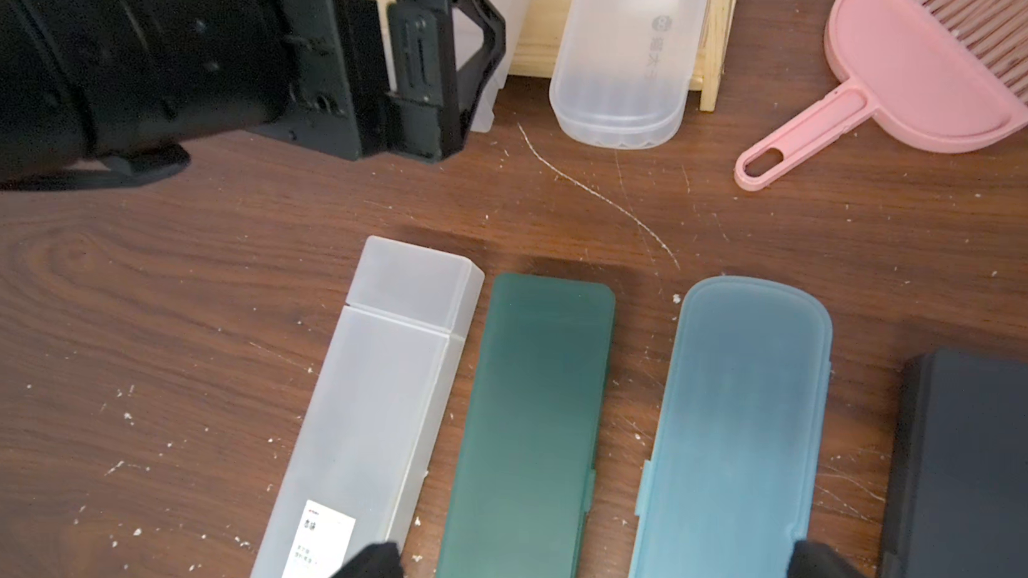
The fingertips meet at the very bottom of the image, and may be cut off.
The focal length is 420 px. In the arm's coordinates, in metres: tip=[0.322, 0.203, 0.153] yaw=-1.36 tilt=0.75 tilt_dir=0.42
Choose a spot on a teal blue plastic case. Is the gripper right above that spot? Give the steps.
Teal blue plastic case: pixel (731, 466)
Where the gripper would land: (625, 503)
Gap right in the picture ~ 0.054 m
Gap up in the picture ~ 0.019 m
Picture right, in the arm's axes = (cos(yaw), sin(yaw)) = (cos(-1.36), sin(-1.36)) = (0.209, -0.978)
Picture up, in the arm's axes = (-sin(yaw), cos(yaw)) = (0.978, 0.209)
Move = gap right * picture right + gap up * picture up = 0.054 * (0.209, -0.978) + 0.019 * (0.978, 0.209) = (0.030, -0.049) m
Goal = tip + move = (0.322, 0.203) + (0.030, -0.049) = (0.352, 0.154) m
Length of the move = sqrt(0.030**2 + (-0.049)**2) = 0.057 m
Lined up (within 0.02 m)? 0.057 >= 0.02, so no
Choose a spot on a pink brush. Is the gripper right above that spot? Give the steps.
Pink brush: pixel (965, 39)
Where the gripper would land: (625, 503)
Gap right in the picture ~ 0.200 m
Gap up in the picture ~ 0.237 m
Picture right, in the arm's axes = (cos(yaw), sin(yaw)) = (cos(-1.36), sin(-1.36)) = (0.209, -0.978)
Picture up, in the arm's axes = (-sin(yaw), cos(yaw)) = (0.978, 0.209)
Move = gap right * picture right + gap up * picture up = 0.200 * (0.209, -0.978) + 0.237 * (0.978, 0.209) = (0.274, -0.146) m
Goal = tip + move = (0.322, 0.203) + (0.274, -0.146) = (0.596, 0.057) m
Length of the move = sqrt(0.274**2 + (-0.146)**2) = 0.310 m
Lined up (within 0.02 m)? 0.310 >= 0.02, so no
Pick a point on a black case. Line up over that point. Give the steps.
Black case: pixel (994, 545)
Where the gripper would land: (625, 503)
Gap right in the picture ~ 0.155 m
Gap up in the picture ~ -0.010 m
Picture right, in the arm's axes = (cos(yaw), sin(yaw)) = (cos(-1.36), sin(-1.36)) = (0.209, -0.978)
Picture up, in the arm's axes = (-sin(yaw), cos(yaw)) = (0.978, 0.209)
Move = gap right * picture right + gap up * picture up = 0.155 * (0.209, -0.978) + (-0.010) * (0.978, 0.209) = (0.023, -0.154) m
Goal = tip + move = (0.322, 0.203) + (0.023, -0.154) = (0.345, 0.049) m
Length of the move = sqrt(0.023**2 + (-0.154)**2) = 0.156 m
Lined up already (within 0.02 m)? 0.156 >= 0.02, so no
